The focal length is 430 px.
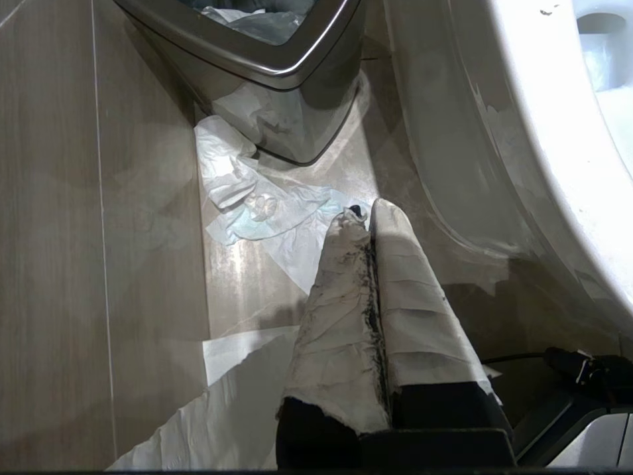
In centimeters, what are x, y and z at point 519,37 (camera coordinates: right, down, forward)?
(12.2, -12.0, 25.8)

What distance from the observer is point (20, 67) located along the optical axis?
0.331m

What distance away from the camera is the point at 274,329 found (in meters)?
0.684

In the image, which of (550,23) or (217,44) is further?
(217,44)

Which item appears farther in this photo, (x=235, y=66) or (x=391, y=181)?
(x=391, y=181)

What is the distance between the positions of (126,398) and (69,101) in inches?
11.32

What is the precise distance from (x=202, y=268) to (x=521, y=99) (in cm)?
55.4

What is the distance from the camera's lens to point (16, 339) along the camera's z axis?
0.993ft

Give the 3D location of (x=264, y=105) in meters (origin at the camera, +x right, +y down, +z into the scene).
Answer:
(-0.058, -0.149, 0.492)

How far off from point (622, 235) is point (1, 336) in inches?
15.47

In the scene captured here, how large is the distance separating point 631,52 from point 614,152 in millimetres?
306

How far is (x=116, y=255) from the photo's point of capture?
44.5 centimetres

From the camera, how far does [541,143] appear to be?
0.250 meters

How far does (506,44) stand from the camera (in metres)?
0.258

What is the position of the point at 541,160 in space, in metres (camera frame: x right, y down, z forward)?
(0.131, -0.045, 0.250)

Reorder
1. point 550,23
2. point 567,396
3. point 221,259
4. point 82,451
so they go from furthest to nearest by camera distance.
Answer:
point 221,259
point 567,396
point 82,451
point 550,23

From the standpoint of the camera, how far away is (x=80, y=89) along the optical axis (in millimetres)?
407

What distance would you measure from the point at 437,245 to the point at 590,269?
47.4cm

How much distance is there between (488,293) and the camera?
706 mm

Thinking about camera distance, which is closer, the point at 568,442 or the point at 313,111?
the point at 568,442

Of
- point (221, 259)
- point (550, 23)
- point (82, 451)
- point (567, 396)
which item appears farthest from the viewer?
point (221, 259)

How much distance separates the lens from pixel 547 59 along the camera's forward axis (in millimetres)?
256

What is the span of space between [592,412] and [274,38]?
48.2 cm
